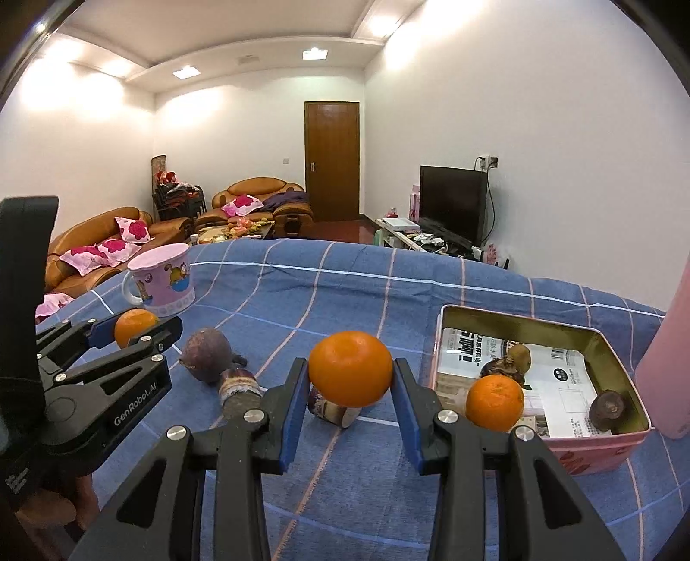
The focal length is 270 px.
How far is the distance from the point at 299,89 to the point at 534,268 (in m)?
4.186

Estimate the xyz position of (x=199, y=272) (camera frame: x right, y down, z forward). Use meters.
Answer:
(-0.255, -0.043, 0.402)

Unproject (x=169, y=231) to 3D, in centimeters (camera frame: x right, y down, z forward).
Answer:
(-217.9, -81.2, 264.0)

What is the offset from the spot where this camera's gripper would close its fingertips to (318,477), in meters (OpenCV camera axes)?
(-0.020, 0.079, 0.013)

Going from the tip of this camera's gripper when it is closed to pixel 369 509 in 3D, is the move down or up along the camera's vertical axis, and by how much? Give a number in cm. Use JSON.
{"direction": "down", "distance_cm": 9.0}

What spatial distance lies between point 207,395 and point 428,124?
250.4 cm

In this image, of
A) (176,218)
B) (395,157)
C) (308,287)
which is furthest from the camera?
(176,218)

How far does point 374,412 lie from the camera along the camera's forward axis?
19.3 cm

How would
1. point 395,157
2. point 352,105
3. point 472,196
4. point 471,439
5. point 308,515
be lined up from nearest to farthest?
1. point 471,439
2. point 308,515
3. point 472,196
4. point 395,157
5. point 352,105

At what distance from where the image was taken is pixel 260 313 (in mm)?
315

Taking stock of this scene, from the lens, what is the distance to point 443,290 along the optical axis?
0.291m

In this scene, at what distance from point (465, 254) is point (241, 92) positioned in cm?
417.6

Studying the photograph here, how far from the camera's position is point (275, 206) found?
3.241 m

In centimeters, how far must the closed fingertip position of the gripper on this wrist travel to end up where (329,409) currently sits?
5.9

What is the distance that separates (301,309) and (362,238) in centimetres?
328.6

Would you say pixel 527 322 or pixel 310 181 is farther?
pixel 310 181

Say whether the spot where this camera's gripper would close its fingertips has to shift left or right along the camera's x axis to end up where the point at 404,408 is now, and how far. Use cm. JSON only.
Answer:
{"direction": "right", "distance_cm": 1.9}

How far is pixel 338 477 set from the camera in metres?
0.142

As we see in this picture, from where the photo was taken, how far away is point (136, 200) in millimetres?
2868

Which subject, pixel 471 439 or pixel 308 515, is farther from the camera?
pixel 308 515

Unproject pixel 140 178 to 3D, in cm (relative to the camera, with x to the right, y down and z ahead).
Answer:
(-325.0, -185.7, 288.4)

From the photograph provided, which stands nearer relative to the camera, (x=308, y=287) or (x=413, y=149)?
(x=308, y=287)

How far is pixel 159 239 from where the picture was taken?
238.7cm

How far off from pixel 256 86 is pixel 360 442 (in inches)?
186.10

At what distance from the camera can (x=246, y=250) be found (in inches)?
15.32

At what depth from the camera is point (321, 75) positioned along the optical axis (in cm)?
316.5

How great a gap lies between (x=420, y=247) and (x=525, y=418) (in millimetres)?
1570
